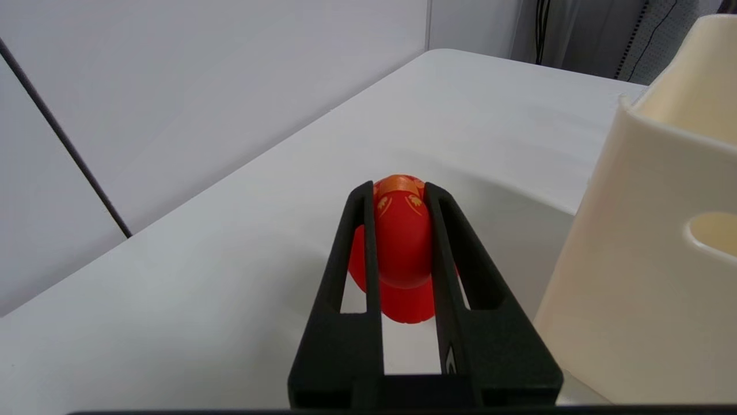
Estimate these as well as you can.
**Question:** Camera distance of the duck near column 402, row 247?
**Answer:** 115 millimeters

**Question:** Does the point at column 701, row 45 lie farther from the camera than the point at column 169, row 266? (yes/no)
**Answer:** no

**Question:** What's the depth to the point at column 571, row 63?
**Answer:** 1577 millimeters

